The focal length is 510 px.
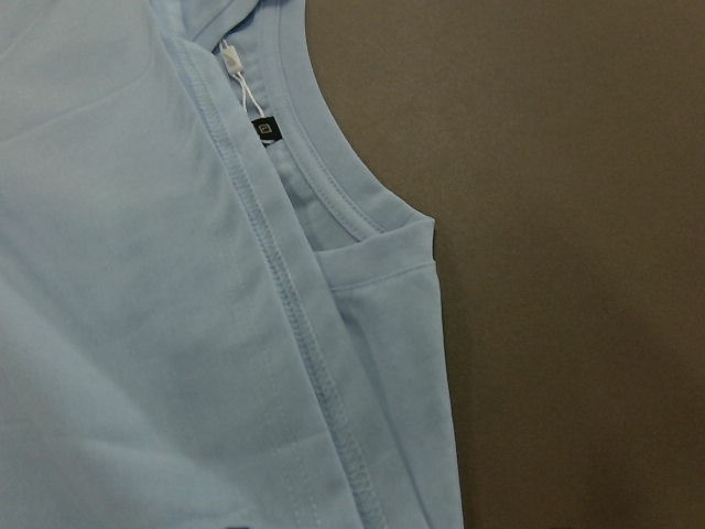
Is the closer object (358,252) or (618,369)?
(618,369)

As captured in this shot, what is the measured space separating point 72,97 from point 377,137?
0.177 metres

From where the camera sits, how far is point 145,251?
0.227 meters

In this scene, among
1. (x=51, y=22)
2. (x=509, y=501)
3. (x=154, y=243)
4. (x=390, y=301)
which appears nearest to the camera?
(x=509, y=501)

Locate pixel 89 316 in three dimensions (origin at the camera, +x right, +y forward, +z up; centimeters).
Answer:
(-11.4, 22.0, -2.3)

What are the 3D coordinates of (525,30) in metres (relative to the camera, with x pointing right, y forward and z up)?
(0.080, 0.236, 0.108)

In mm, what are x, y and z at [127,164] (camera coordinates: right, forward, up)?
(-112, 251, 48)

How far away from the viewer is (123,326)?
0.702 ft

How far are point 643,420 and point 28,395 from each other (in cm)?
23.2

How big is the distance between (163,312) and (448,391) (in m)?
0.120

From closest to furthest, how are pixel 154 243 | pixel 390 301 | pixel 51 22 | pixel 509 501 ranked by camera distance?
pixel 509 501, pixel 390 301, pixel 154 243, pixel 51 22

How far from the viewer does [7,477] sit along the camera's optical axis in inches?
7.73

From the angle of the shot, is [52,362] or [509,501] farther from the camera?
[52,362]

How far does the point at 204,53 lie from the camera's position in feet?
0.863

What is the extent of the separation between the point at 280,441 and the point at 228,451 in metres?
0.020

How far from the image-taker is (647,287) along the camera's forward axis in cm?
17.8

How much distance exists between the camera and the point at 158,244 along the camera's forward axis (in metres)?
0.227

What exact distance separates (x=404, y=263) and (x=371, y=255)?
1.4cm

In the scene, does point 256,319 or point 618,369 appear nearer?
point 618,369

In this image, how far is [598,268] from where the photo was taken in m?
0.184

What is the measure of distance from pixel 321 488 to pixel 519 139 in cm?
15.6

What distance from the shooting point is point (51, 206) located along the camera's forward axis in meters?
0.250

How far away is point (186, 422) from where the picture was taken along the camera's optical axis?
7.54 inches
